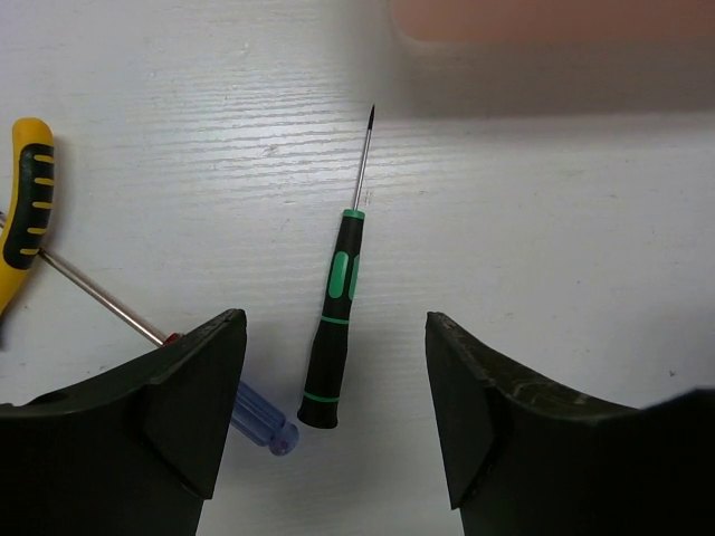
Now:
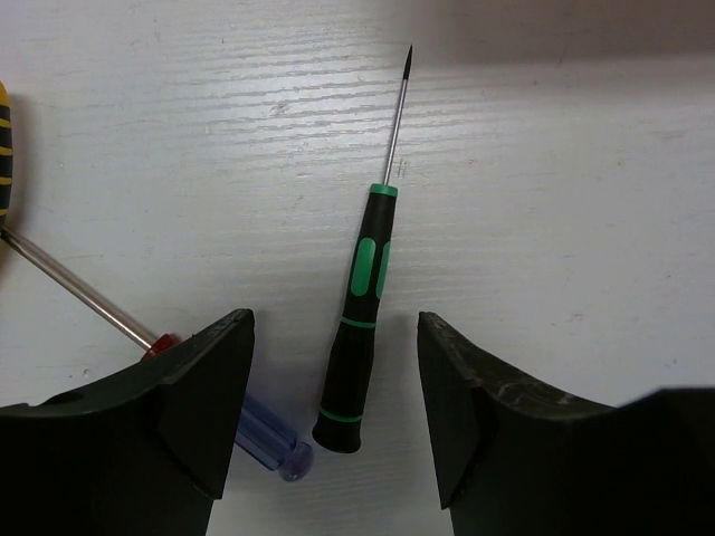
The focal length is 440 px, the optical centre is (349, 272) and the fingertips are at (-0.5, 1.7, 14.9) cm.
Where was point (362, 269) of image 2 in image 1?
[337, 277]
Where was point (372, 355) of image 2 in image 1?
[346, 347]
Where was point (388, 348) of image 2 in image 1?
[358, 342]
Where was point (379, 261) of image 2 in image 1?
[351, 271]
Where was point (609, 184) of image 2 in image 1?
[528, 210]
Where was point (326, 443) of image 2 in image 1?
[310, 422]
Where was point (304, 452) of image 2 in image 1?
[291, 431]
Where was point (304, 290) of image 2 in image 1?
[290, 295]
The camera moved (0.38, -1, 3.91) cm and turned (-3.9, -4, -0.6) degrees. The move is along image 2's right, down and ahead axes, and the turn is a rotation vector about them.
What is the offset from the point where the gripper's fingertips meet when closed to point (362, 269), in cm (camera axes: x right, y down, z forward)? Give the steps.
Match in image 1: (337, 277)
Lens distortion: small
With the camera's turn undone = (337, 277) rotated by (3.9, 4, 0.6) degrees = (368, 247)
Disparity in y = 247 − 269 = -22 px
Pixels from centre = 247 − 272 = -25 px
Depth = (focal length × move down − pixels from centre × move ahead) ÷ disparity = (440 × (-1) − (-25) × 3.91) ÷ (-22) = (-440 − (-97.75)) ÷ (-22) = -342.25 ÷ (-22) = 15.6 cm
Right of the camera = (x − centre x) × depth ÷ focal length = (362 − 349) × 15.6 ÷ 440 = 0.5 cm
Down from the camera = (y − centre y) × depth ÷ focal length = (269 − 272) × 15.6 ÷ 440 = -0.1 cm
From the fingertips = (right, down, depth) − fingertips = (0.5, -0.1, 15.6) − (-0.5, 1.7, 14.9) = (1.0, -1.8, 0.7) cm
Would closing now pinch that exact spot? no
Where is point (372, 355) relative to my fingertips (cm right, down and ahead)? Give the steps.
Match in image 1: (346, 347)
Lens distortion: small
With the camera's turn undone = (346, 347) rotated by (3.9, 4, 0.6) degrees = (376, 317)
Disparity in y = 317 − 355 = -38 px
Pixels from centre = 317 − 272 = 45 px
Depth = (focal length × move down − pixels from centre × move ahead) ÷ disparity = (440 × (-1) − 45 × 3.91) ÷ (-38) = (-440 − 175.95) ÷ (-38) = -615.95 ÷ (-38) = 16.2 cm
Right of the camera = (x − centre x) × depth ÷ focal length = (372 − 349) × 16.2 ÷ 440 = 0.8 cm
Down from the camera = (y − centre y) × depth ÷ focal length = (355 − 272) × 16.2 ÷ 440 = 3.1 cm
From the fingertips = (right, down, depth) − fingertips = (0.8, 3.1, 16.2) − (-0.5, 1.7, 14.9) = (1.3, 1.4, 1.3) cm
Would closing now pinch that exact spot? no
